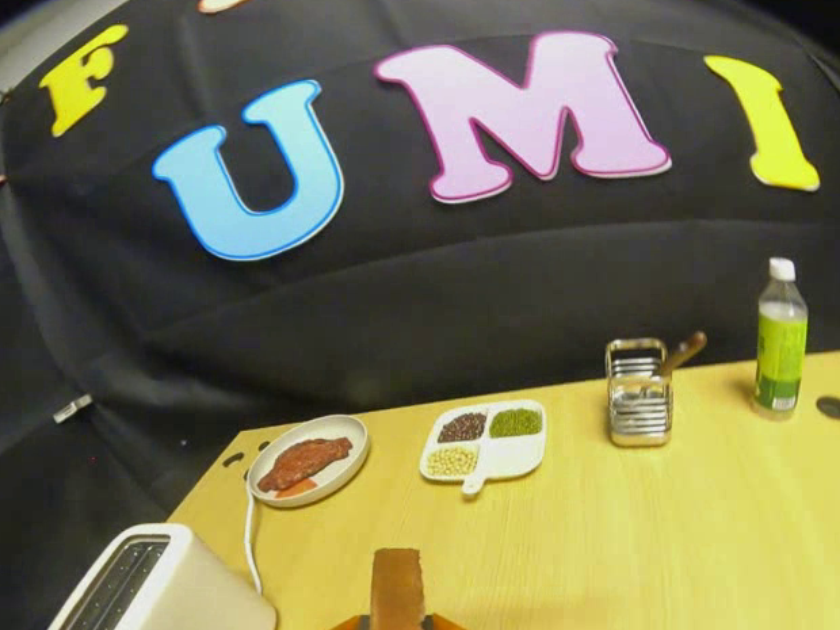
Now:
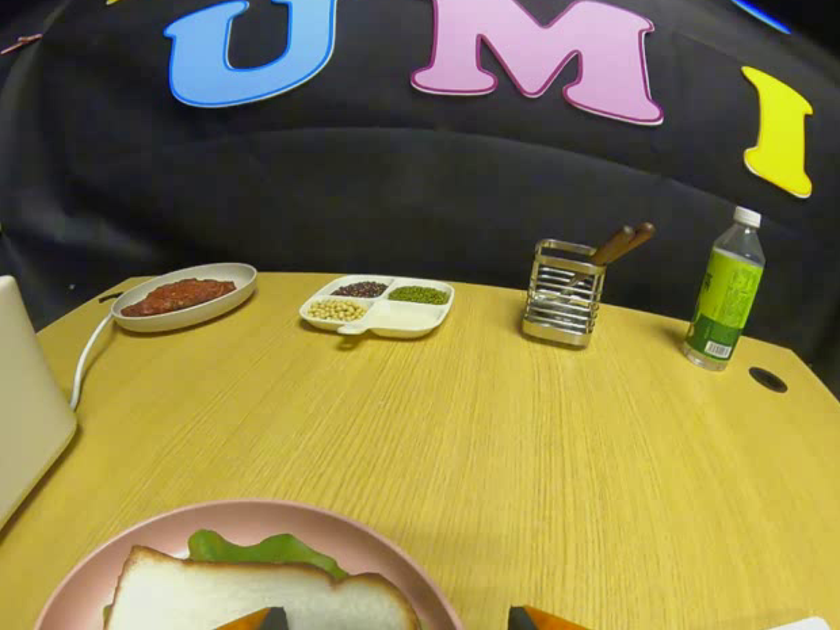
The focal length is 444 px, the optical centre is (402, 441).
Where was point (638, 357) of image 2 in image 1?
[714, 429]
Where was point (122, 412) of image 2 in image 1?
[306, 587]
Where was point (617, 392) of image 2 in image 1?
[700, 484]
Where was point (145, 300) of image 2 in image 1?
[274, 470]
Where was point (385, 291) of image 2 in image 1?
[485, 426]
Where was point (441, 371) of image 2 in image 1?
[554, 505]
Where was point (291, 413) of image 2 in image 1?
[449, 571]
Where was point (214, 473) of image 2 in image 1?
out of view
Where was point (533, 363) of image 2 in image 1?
[627, 473]
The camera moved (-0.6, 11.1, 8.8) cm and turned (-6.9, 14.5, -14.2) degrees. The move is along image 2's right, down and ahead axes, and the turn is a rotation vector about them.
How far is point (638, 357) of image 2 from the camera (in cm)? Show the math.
Match in image 1: (714, 429)
Lens distortion: too large to triangulate
Estimated depth ≈ 41.9 cm
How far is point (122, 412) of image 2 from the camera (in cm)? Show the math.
Match in image 1: (306, 587)
Lens distortion: too large to triangulate
Estimated depth ≈ 32.7 cm
